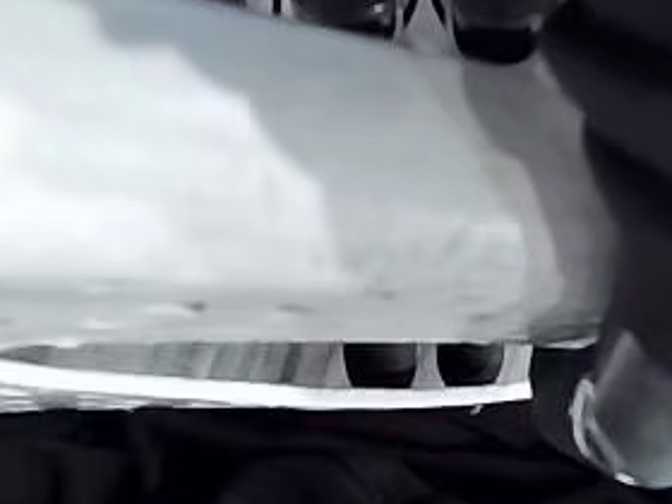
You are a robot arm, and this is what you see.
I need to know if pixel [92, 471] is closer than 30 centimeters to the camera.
yep
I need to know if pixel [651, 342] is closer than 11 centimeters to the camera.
yep
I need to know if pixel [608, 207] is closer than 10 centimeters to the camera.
yep
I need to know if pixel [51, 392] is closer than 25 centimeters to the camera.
yep
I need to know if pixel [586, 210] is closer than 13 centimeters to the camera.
yep
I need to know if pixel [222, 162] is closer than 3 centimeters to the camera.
nope
